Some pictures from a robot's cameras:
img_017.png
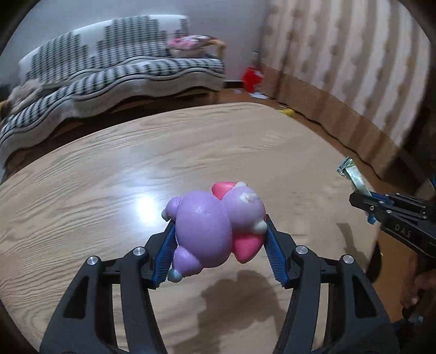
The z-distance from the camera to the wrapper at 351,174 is 16.4 centimeters.
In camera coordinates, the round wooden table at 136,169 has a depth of 24.6 centimeters.
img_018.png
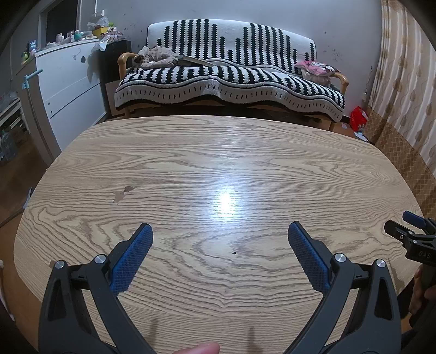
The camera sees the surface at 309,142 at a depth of 39.9 centimeters.
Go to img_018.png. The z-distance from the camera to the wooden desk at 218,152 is 33.6 centimeters.
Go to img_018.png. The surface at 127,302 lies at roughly 13.2 centimeters from the camera.
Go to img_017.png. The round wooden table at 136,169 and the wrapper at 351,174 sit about 31.3 centimeters from each other.
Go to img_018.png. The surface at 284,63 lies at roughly 117.1 centimeters from the camera.
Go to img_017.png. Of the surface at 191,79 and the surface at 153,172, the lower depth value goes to the surface at 153,172.
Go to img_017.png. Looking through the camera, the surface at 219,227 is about 8.7 centimeters away.
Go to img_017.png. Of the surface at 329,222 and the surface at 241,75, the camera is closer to the surface at 329,222.
